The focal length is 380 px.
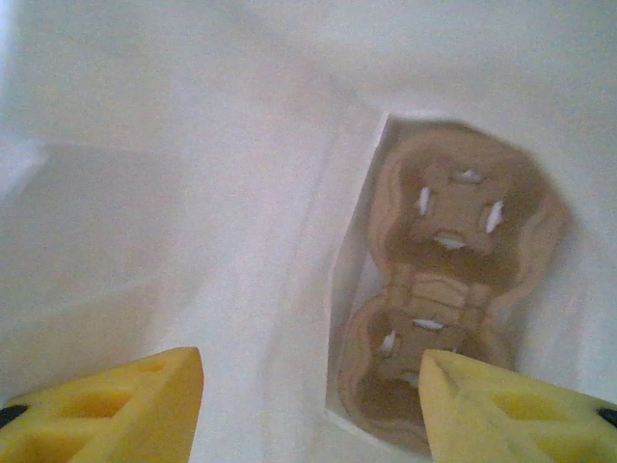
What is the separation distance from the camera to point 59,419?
61 mm

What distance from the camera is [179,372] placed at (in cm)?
8.0

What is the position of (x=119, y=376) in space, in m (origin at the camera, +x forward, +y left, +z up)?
(0.075, 0.037, -0.029)

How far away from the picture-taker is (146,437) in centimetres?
6.4

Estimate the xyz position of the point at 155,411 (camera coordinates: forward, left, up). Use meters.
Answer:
(0.068, 0.027, -0.033)

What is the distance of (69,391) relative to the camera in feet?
0.229

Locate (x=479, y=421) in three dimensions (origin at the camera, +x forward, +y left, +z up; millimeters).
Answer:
(64, -29, -32)

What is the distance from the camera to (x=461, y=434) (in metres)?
0.071

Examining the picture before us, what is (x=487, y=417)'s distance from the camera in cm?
6.3

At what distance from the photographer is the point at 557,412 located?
66 millimetres

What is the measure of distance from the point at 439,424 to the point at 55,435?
73mm

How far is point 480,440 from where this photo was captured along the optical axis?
63 mm

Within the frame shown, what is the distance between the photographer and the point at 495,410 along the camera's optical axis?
6.5cm
